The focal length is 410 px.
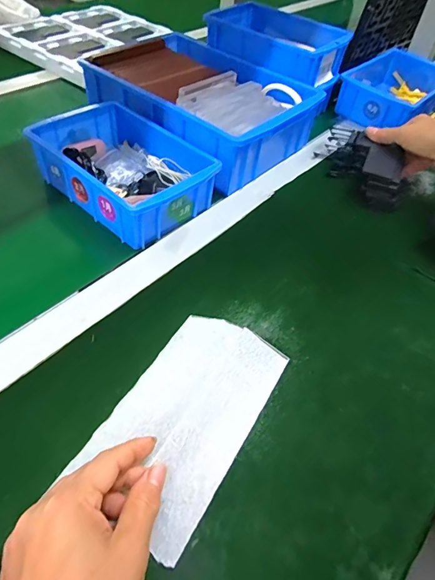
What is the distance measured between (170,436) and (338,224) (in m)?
0.343

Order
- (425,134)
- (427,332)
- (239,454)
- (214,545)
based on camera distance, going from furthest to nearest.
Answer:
(425,134) > (427,332) > (239,454) > (214,545)

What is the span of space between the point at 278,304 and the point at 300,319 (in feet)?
0.091

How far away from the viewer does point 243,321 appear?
1.284 ft

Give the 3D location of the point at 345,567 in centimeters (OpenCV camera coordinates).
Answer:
(8.2, 17.9, 26.2)

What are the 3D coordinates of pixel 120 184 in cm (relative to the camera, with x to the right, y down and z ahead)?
(-11.8, -13.0, 49.8)

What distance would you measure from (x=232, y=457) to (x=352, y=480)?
0.090 m

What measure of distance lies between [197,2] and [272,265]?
0.982 meters

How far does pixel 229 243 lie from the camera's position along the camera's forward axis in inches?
18.88

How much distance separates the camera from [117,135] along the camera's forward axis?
55.0 cm

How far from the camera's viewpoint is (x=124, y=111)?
52.6 centimetres

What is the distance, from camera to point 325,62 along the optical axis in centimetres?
62.1

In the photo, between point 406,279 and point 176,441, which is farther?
point 406,279

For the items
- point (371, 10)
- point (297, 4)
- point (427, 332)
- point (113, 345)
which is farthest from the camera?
point (297, 4)

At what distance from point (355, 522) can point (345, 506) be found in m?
0.011

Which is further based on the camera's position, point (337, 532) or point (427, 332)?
point (427, 332)

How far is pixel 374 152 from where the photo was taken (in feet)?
1.822

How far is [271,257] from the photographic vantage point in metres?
0.465

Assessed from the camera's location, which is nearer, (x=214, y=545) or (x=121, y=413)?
(x=214, y=545)

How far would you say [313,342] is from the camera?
1.246 feet

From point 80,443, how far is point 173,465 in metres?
0.071

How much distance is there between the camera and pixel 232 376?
1.139ft

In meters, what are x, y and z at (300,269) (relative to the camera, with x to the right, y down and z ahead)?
(0.093, -0.023, 0.453)
